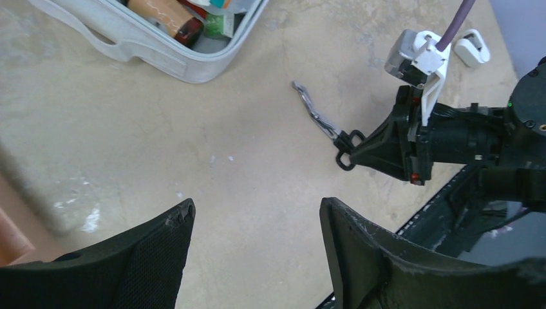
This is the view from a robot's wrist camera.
Operator: how far forward must the claw go to be level with the peach divided organiser at (29, 244)
Report lengths in millimetres. Digits only.
Robot: 16
Operator: Under 100 mm from my fingertips to the brown bottle at (167, 15)? Yes or no?
Robot: No
Operator: Sideways distance, fingertips to the peach divided organiser at (29, 244), in millimetres? Digits only. Positive means right.
Robot: -192
